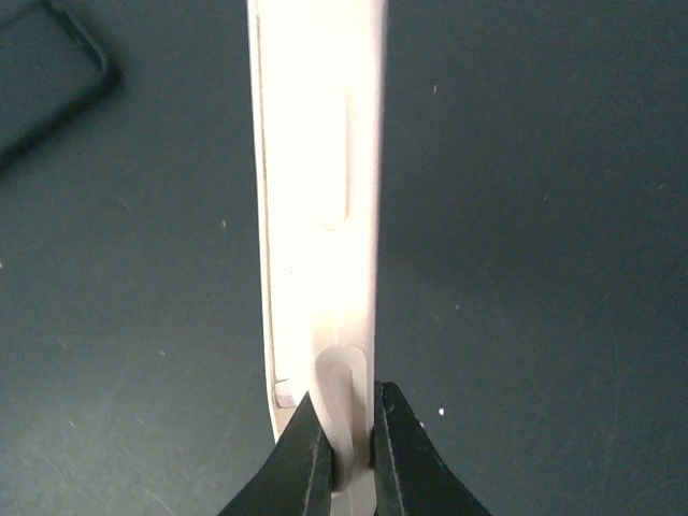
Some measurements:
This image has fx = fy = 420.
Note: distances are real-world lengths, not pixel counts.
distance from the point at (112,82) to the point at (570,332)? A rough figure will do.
Just about 13 in.
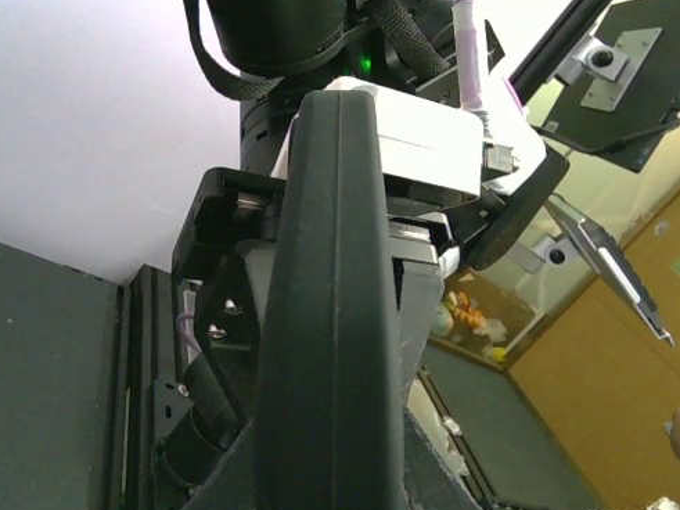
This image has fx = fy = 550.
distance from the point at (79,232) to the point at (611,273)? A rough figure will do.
Just about 26 in.
